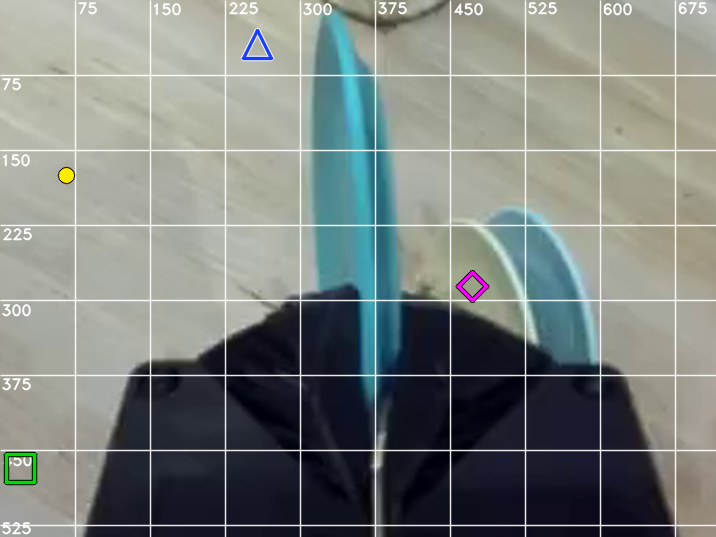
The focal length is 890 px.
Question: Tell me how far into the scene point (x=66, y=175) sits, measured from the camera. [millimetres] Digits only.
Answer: 471

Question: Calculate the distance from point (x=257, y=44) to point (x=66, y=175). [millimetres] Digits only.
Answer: 130

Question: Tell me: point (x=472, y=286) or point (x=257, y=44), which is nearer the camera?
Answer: point (x=472, y=286)

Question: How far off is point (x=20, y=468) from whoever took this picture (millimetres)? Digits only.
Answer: 425

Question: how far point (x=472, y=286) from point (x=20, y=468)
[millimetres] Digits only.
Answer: 231

